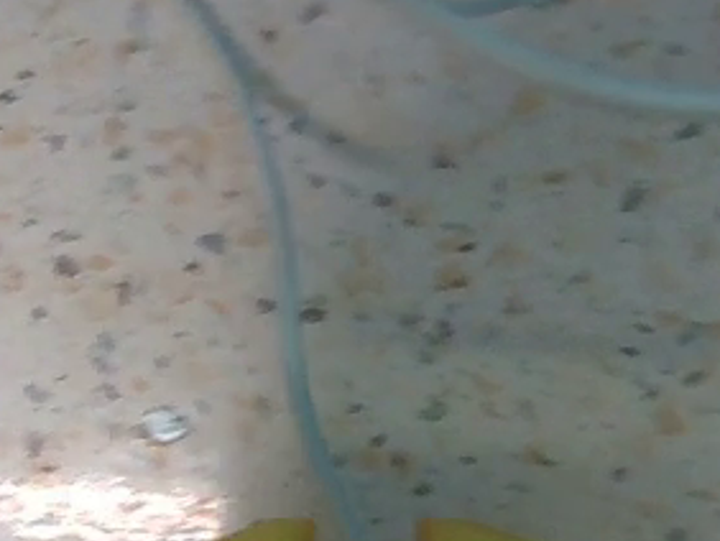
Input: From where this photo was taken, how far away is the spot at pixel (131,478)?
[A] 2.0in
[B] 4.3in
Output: B
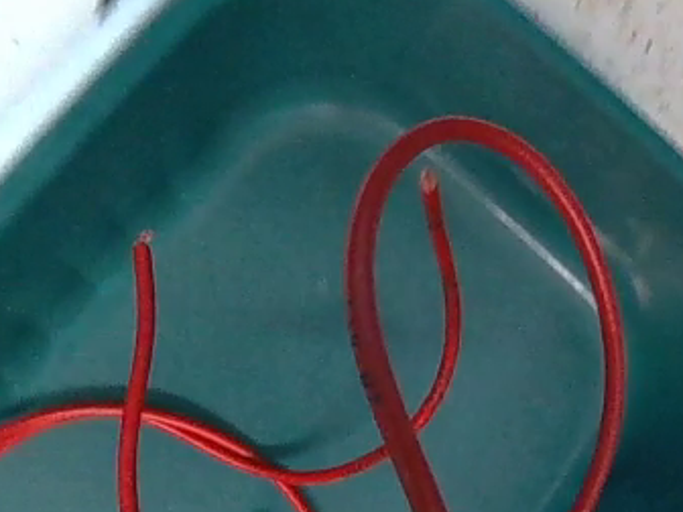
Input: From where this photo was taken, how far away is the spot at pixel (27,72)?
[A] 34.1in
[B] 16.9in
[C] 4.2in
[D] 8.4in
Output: D
